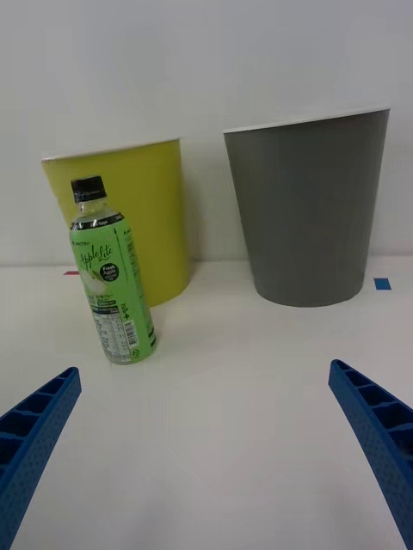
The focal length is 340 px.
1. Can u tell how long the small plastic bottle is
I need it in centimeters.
20.2
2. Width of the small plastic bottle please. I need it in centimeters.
5.9
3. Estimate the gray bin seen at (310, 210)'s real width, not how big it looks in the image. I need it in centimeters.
16.9
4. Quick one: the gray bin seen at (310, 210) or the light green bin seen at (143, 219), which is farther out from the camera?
light green bin
